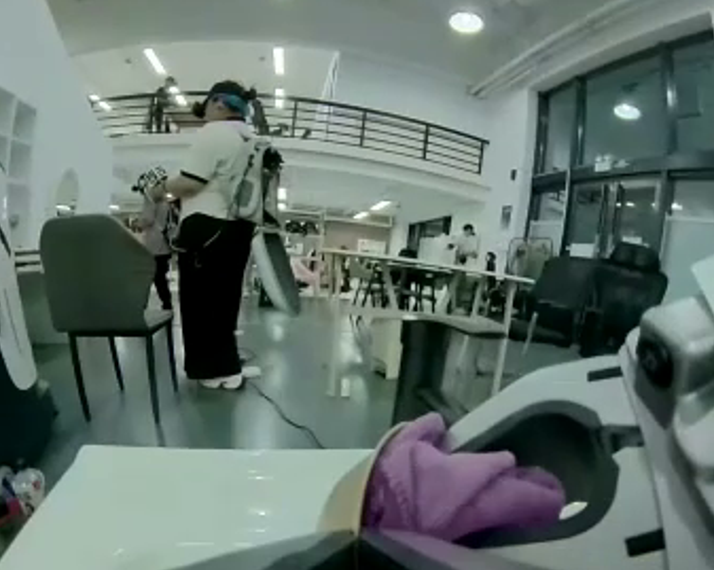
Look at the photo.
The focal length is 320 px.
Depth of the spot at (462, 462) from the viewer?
It's 3.8 inches away.
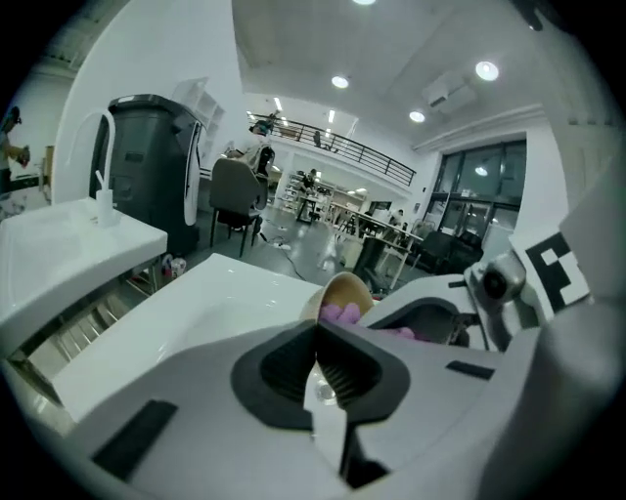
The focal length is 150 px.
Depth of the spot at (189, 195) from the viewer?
It's 32.3 inches away.
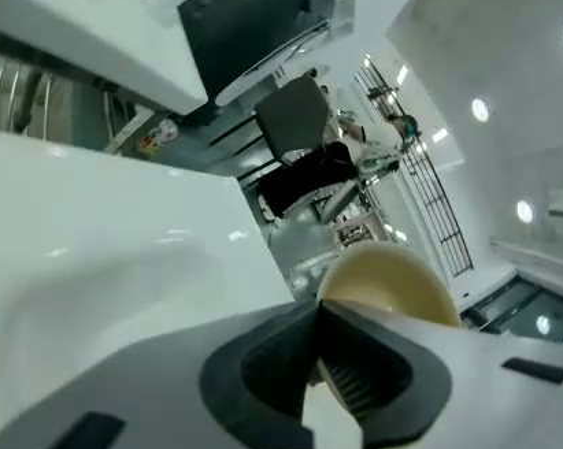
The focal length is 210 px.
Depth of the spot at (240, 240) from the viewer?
It's 12.1 inches away.
